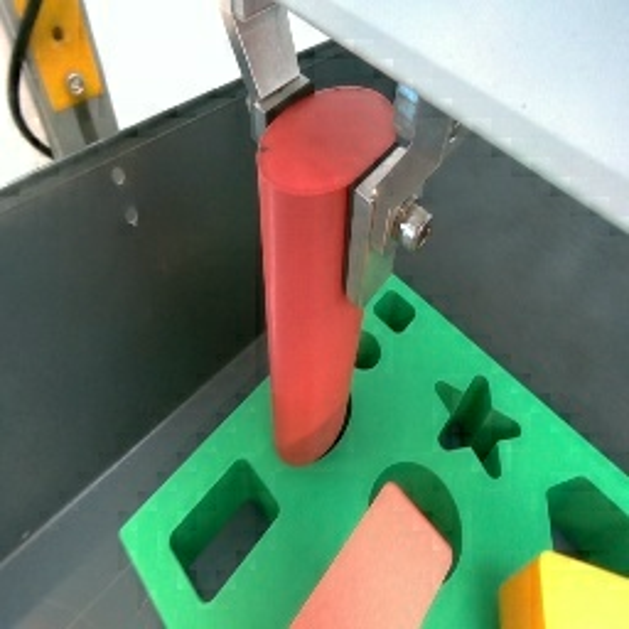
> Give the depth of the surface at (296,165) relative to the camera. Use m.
Depth: 0.108m.
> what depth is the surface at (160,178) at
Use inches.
It's 9.4in away.
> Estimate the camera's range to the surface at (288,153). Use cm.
11.0cm from the camera.
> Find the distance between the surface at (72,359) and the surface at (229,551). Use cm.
About 13.2cm, straight-line.
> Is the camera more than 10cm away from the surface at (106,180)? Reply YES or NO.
YES.
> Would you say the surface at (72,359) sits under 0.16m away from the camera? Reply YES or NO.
NO.
